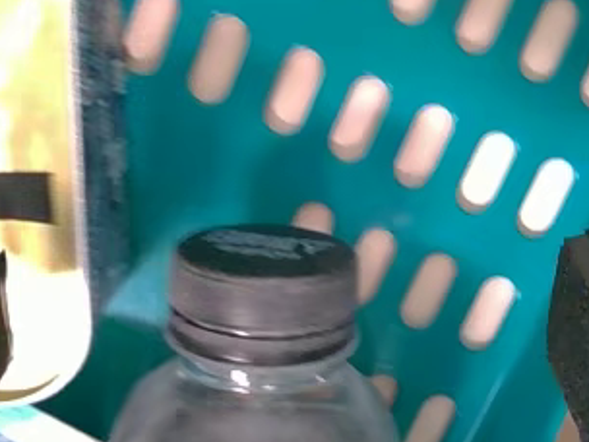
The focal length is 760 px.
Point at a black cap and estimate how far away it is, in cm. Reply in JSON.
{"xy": [264, 295], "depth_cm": 14.3}
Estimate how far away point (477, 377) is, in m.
0.21
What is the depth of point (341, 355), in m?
0.15
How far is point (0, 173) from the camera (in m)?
0.14
